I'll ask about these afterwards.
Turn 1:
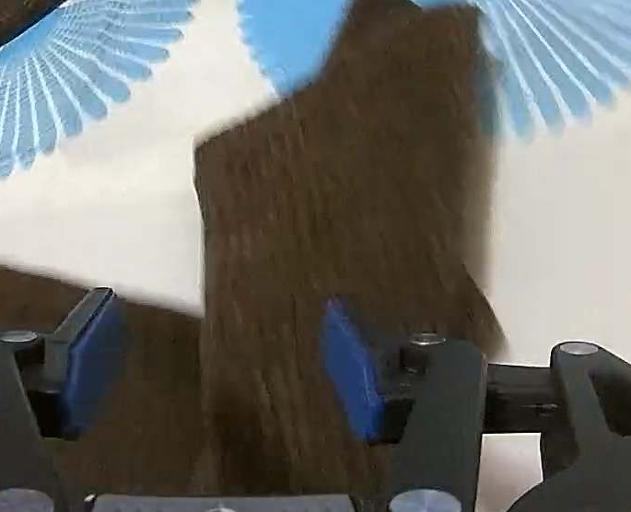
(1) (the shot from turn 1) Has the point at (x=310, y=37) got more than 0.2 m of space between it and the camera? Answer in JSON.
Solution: {"answer": true}
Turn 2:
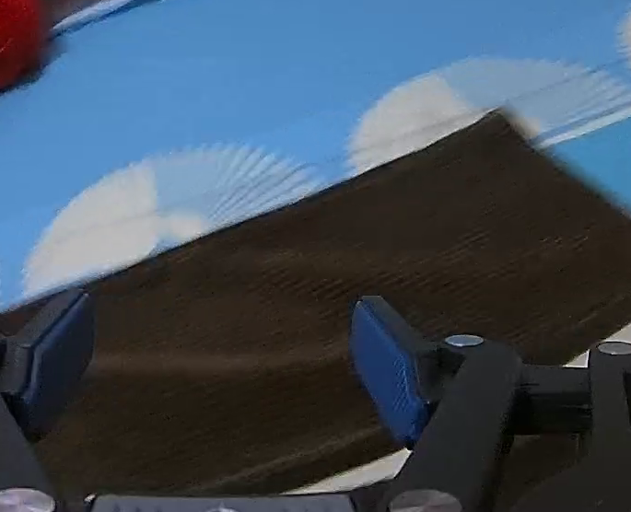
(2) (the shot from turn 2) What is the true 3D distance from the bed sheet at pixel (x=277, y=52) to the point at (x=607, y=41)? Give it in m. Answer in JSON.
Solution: {"answer_m": 0.385}
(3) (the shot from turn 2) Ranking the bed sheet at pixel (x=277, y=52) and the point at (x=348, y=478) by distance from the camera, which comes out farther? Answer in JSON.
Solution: {"answer": "bed sheet at pixel (x=277, y=52)"}
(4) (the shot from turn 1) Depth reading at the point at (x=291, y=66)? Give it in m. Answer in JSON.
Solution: {"answer_m": 0.350}
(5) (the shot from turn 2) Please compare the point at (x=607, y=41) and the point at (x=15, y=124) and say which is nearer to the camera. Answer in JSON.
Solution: {"answer": "point at (x=607, y=41)"}
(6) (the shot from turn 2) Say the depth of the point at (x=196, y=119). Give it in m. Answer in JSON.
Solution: {"answer_m": 0.729}
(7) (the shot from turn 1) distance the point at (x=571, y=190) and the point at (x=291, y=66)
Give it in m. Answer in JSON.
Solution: {"answer_m": 0.157}
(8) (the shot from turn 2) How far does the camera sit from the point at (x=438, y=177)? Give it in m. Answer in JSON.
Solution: {"answer_m": 0.566}
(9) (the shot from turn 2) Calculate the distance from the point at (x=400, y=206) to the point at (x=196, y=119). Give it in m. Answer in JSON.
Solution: {"answer_m": 0.286}
